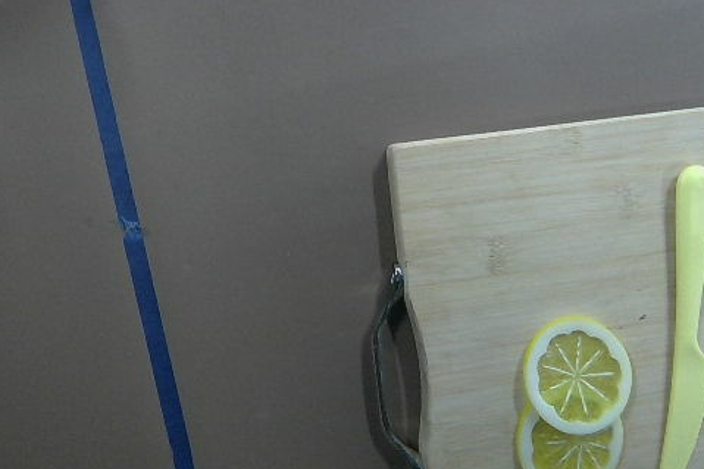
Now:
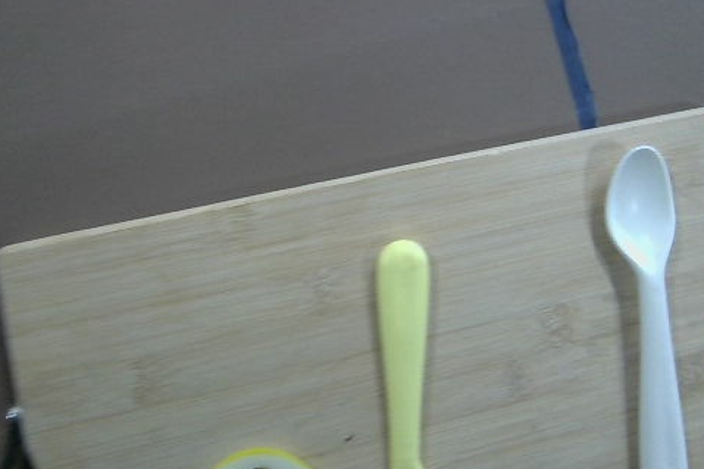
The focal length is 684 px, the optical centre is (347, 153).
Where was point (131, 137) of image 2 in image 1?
[483, 68]
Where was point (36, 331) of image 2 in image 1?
[417, 210]
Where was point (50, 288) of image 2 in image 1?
[430, 178]
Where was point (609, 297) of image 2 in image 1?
out of view
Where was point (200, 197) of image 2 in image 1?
[531, 120]
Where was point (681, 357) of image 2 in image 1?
out of view
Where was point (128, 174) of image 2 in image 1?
[479, 97]
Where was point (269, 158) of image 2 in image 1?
[585, 93]
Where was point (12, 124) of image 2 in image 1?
[396, 51]
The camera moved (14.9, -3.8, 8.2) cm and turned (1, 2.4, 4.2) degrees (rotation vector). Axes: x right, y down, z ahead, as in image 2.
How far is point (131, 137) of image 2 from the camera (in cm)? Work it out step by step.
In image 1: (483, 68)
Lens distortion: small
Corrected for the turn = (483, 68) rotated by (-1, -2.4, -4.2) degrees = (447, 72)
Parallax in x = 447 − 131 = 316 px
Pixels from centre = 447 − 347 = 100 px
Depth = (focal length × move right − pixels from centre × move ahead) / parallax = (684 × 14.9 − 100 × 8.2) / 316 = (10191.6 − 820) / 316 = 9371.6 / 316 = 29.7 cm
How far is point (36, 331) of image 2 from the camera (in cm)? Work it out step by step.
In image 1: (417, 210)
Lens distortion: small
Corrected for the turn = (417, 210) rotated by (-1, -2.4, -4.2) degrees = (393, 218)
Parallax in x = 393 − 36 = 357 px
Pixels from centre = 393 − 347 = 46 px
Depth = (focal length × move right − pixels from centre × move ahead) / parallax = (684 × 14.9 − 46 × 8.2) / 357 = (10191.6 − 377.2) / 357 = 9814.4 / 357 = 27.5 cm
